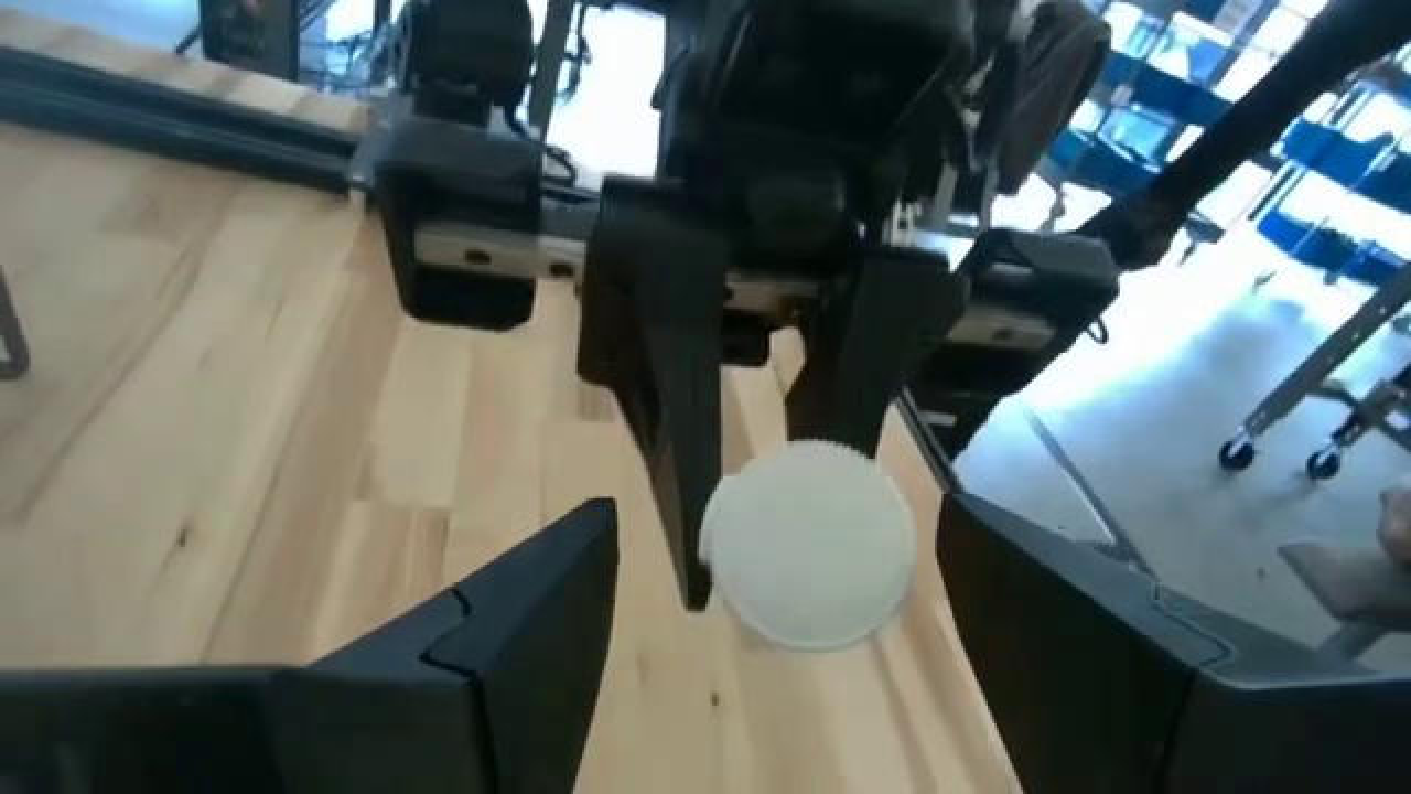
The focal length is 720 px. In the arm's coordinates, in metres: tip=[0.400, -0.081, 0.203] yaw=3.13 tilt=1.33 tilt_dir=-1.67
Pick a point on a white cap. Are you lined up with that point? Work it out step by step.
White cap: pixel (805, 545)
Where the gripper would land, going straight down: below the image
Gap right in the image ≈ -0.004 m
Gap up in the image ≈ -0.018 m (measured parallel to the ground, though from here the point appears above the landing spot)
Image right, in the arm's axes = (cos(yaw), sin(yaw)) = (cos(3.13), sin(3.13)) = (-1.000, 0.012)
Image up, in the arm's axes = (-sin(yaw), cos(yaw)) = (-0.012, -1.000)
Move = gap right × image right + gap up × image up = -0.004 × (-1.000, 0.012) + (-0.018) × (-0.012, -1.000) = (0.004, 0.018) m
Goal = tip + move = (0.400, -0.081) + (0.004, 0.018) = (0.404, -0.063) m
Length of the move = √(0.004² + 0.018²) = 0.018 m
Lined up (within 0.02 m)? 0.018 < 0.02, so yes
